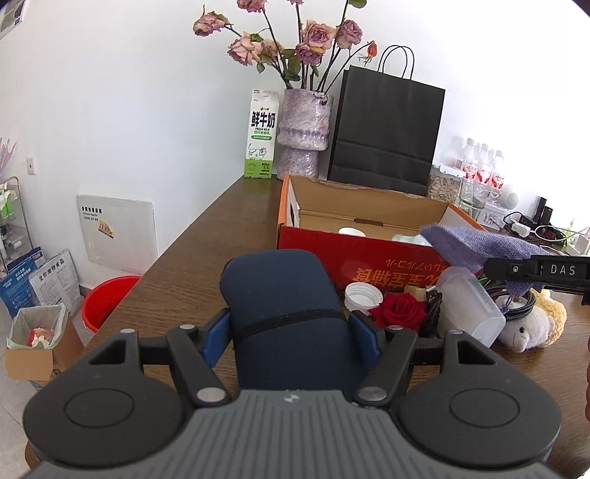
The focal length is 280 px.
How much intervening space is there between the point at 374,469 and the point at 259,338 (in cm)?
9.0

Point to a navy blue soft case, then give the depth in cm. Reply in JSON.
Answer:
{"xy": [280, 295], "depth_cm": 13.7}

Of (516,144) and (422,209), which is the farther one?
(516,144)

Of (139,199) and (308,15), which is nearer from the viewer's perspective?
(308,15)

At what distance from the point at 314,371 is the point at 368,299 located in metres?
0.180

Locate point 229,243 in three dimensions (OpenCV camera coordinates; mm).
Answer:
(-88, -5, 379)

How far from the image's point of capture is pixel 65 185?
87.4cm

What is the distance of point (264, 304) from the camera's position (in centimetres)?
13.3

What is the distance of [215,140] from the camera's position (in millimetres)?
766

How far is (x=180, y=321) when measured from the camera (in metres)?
0.236

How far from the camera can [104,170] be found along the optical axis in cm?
83.4

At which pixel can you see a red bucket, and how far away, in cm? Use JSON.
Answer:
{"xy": [107, 299], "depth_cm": 89.2}

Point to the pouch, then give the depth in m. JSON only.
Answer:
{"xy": [476, 241], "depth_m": 0.214}

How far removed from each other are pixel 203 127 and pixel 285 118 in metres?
0.287

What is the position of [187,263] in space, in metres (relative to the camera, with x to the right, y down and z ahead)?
(-0.130, 0.021, 0.321)

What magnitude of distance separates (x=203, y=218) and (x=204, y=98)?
1.600 feet

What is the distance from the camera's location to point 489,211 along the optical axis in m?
0.634

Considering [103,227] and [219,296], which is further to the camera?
[103,227]

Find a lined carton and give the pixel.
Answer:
(33,339)

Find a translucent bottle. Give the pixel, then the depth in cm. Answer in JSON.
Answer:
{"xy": [468, 306], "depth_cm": 20.8}

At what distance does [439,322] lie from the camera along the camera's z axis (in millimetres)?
245

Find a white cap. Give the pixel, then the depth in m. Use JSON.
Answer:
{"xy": [363, 295], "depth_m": 0.281}

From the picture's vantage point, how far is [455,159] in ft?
2.339
